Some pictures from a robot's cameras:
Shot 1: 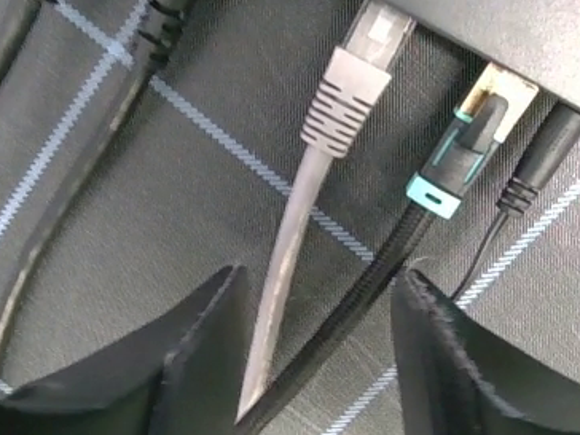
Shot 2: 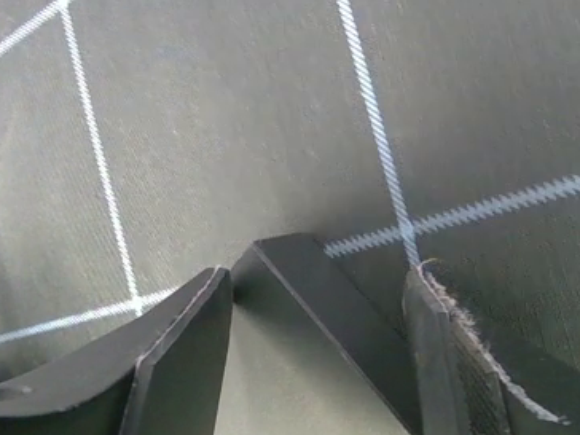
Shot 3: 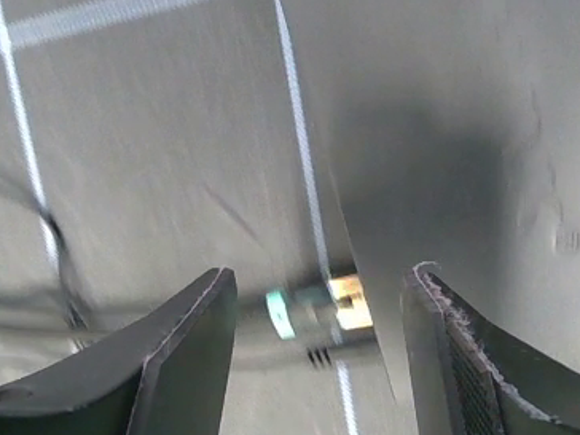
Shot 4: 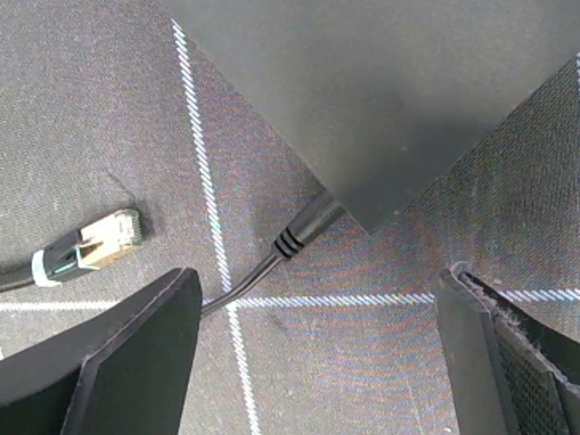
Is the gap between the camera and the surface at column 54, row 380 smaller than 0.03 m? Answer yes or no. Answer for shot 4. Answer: No
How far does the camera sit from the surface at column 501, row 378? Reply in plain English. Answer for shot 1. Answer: Close to 0.083 m.
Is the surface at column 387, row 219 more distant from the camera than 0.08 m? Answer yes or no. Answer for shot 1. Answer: Yes
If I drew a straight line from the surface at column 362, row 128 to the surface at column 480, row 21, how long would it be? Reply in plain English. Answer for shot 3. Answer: About 0.038 m.
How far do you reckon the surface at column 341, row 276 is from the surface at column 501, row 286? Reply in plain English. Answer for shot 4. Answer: About 0.043 m, straight-line.
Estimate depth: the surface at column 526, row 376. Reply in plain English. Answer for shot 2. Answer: About 0.083 m.
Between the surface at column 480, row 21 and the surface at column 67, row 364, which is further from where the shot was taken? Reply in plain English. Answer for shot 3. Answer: It would be the surface at column 480, row 21.
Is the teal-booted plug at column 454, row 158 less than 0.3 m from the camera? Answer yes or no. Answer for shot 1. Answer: Yes
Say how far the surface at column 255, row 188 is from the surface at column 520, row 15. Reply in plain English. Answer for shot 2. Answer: 0.084 m or so.
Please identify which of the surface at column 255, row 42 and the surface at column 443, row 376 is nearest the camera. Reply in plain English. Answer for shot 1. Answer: It looks like the surface at column 443, row 376 is nearer.
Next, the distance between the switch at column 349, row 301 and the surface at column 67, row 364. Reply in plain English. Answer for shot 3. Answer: 0.102 m
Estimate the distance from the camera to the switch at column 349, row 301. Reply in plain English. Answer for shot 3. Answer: About 0.180 m.
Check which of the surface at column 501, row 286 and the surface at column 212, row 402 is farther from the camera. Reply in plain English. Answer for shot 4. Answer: It would be the surface at column 212, row 402.
